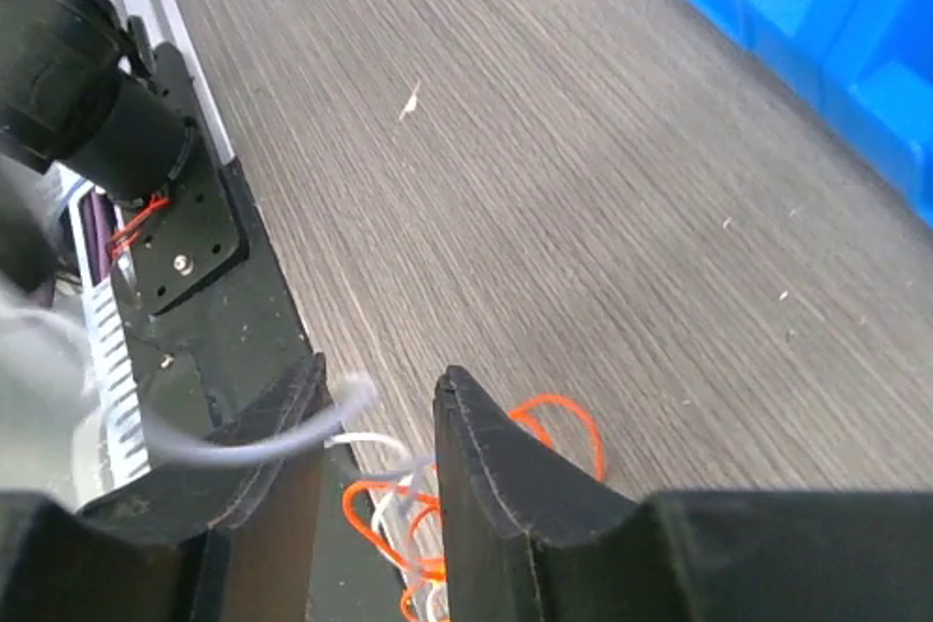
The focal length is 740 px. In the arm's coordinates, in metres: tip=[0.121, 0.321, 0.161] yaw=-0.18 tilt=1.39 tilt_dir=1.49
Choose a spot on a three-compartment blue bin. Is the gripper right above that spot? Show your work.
Three-compartment blue bin: pixel (872, 32)
Spot straight below the gripper: (376, 378)
Offset right in the image ~ 0.117 m
Offset up in the image ~ 0.102 m
Image right, in the arm's axes = (cos(yaw), sin(yaw)) = (cos(-0.18), sin(-0.18)) = (0.984, -0.179)
Image up, in the arm's axes = (-sin(yaw), cos(yaw)) = (0.179, 0.984)
Move = offset right * image right + offset up * image up = 0.117 * (0.984, -0.179) + 0.102 * (0.179, 0.984) = (0.133, 0.079) m
Target = tip + move = (0.121, 0.321) + (0.133, 0.079) = (0.254, 0.400) m
Distance to move = sqrt(0.133**2 + 0.079**2) = 0.155 m
Lined up (within 0.02 m)? 0.155 >= 0.02, so no
